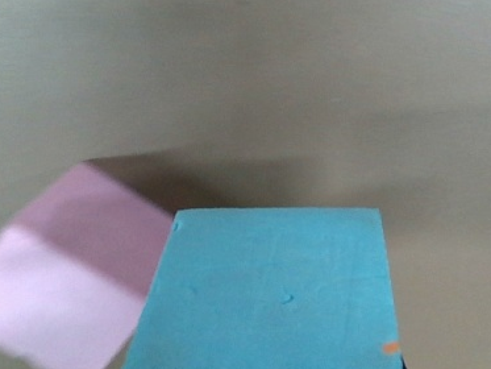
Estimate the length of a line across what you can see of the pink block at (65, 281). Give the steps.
Physical size ≈ 8.4 cm
Edges: (21, 357), (122, 184)
Apparent size = sqrt((122 - 21)^2 + (357 - 184)^2) = 200 px
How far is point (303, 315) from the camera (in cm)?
12.3
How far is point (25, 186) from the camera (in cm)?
24.3
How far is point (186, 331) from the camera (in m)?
0.119
